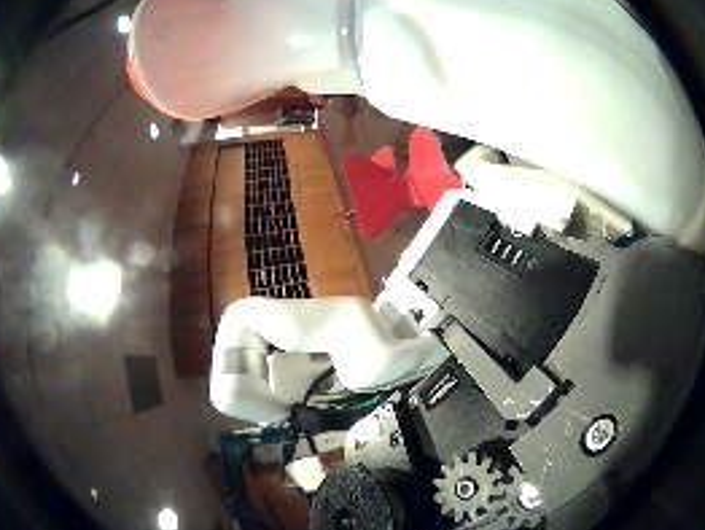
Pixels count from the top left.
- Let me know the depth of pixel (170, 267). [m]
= 2.4
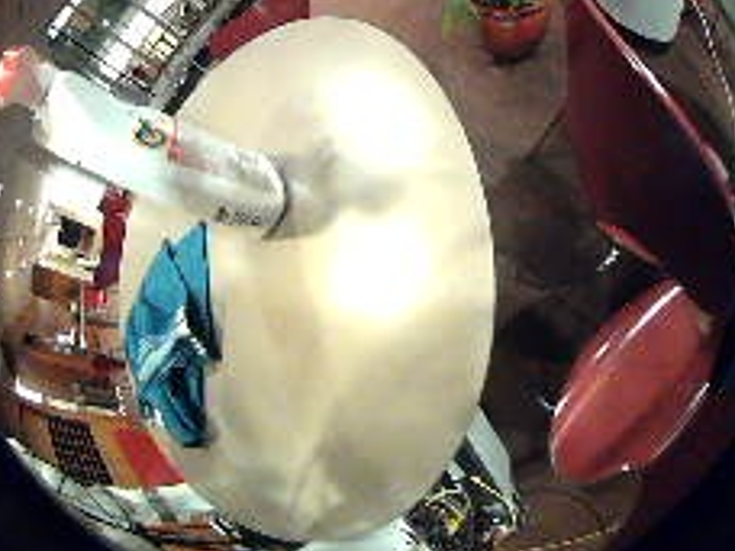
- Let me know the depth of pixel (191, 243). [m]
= 0.3
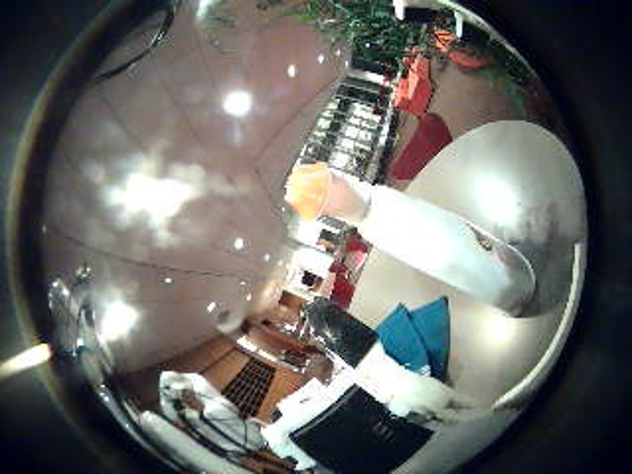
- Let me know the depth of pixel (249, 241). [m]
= 3.9
